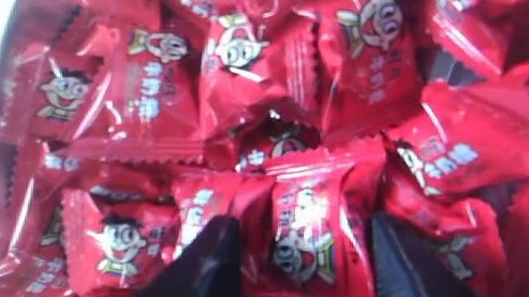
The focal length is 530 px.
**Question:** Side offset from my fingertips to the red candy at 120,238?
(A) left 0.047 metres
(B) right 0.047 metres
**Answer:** A

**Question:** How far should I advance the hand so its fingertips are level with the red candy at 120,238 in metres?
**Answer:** 0.014 metres

